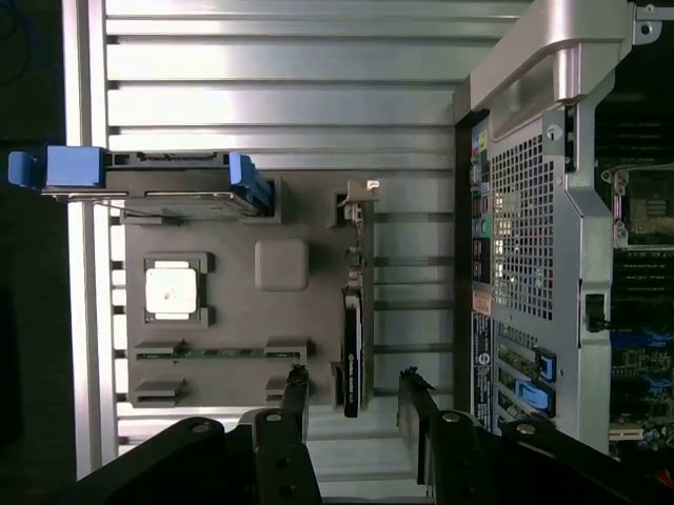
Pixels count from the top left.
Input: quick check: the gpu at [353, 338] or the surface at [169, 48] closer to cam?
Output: gpu at [353, 338]
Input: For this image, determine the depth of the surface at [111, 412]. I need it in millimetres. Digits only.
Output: 371
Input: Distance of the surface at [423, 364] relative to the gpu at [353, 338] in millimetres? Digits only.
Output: 116
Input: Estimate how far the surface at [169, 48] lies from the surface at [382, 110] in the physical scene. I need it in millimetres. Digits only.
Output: 198
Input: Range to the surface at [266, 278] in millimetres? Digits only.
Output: 227
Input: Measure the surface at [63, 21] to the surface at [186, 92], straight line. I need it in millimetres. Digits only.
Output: 125
